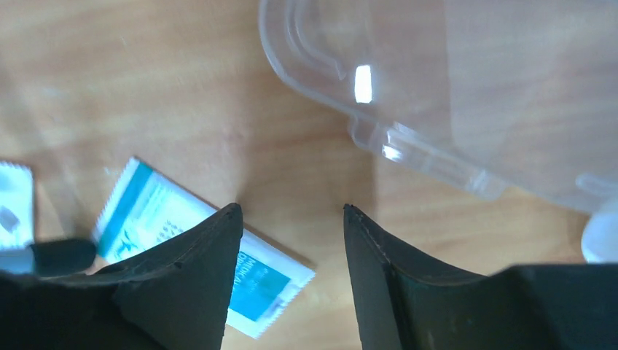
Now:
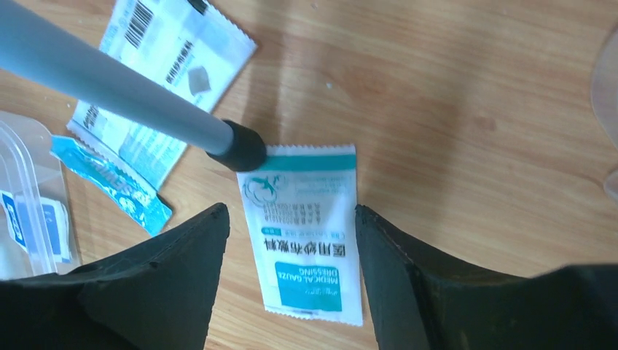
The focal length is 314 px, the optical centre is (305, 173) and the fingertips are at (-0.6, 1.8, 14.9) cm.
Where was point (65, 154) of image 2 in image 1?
out of view
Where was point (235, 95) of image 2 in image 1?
[45, 214]
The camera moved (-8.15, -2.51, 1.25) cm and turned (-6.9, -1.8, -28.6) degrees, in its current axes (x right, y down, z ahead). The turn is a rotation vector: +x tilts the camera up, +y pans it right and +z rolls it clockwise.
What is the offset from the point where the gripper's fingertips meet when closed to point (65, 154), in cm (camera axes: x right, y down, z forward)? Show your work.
Same point in image 1: out of view, so can't triangulate
Depth by eye ≈ 17.1 cm
Right of the camera ≈ -13.3 cm
Down from the camera ≈ -1.0 cm
From the fingertips = (right, down, depth) - fingertips = (-13.3, -1.0, 17.1) - (-0.6, 1.8, 14.9) = (-12.7, -2.8, 2.2) cm
Between the fingers? no
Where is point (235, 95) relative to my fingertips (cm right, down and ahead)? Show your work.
Same point in image 1: (45, 214)
Lens distortion: small
Corrected for the turn = (45, 214) rotated by (6.9, 1.8, 28.6) degrees = (78, 51)
Parallax in x = 78 - 235 = -157 px
Pixels from centre = 78 - 305 = -227 px
Depth = (focal length · move right - pixels from centre · move ahead) / parallax = (314 · (-8.15) - (-227) · 1.25) / (-157) = (-2559.1 - (-283.75)) / (-157) = -2275.35 / (-157) = 14.5 cm
Right of the camera = (x - centre x) · depth / focal length = (235 - 305) · 14.5 / 314 = -3.2 cm
Down from the camera = (y - centre y) · depth / focal length = (95 - 173) · 14.5 / 314 = -3.6 cm
From the fingertips = (right, down, depth) - fingertips = (-3.2, -3.6, 14.5) - (-0.6, 1.8, 14.9) = (-2.6, -5.4, -0.4) cm
Between the fingers? no
